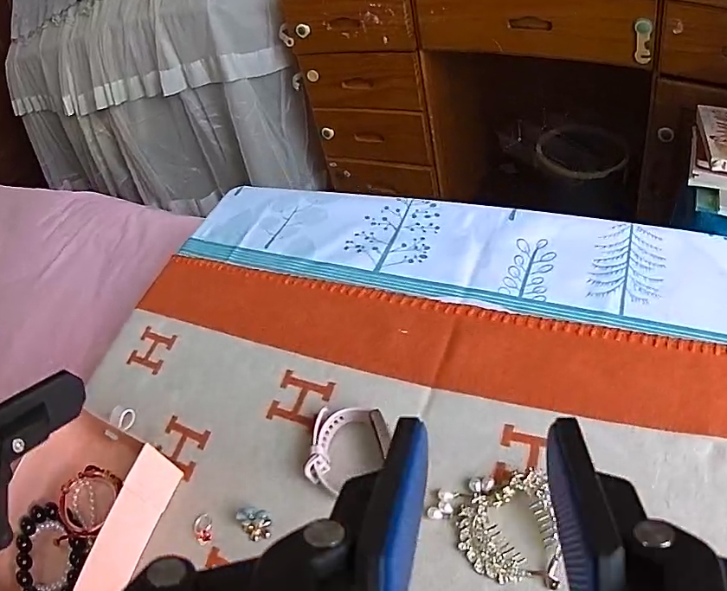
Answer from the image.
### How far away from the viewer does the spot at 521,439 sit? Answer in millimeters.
321 mm

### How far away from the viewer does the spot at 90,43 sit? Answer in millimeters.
1377 mm

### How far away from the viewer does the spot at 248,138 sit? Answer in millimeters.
1325 mm

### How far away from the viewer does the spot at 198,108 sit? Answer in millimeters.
1346 mm

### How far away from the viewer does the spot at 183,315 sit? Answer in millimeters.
485 mm

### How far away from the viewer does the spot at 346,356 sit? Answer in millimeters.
405 mm

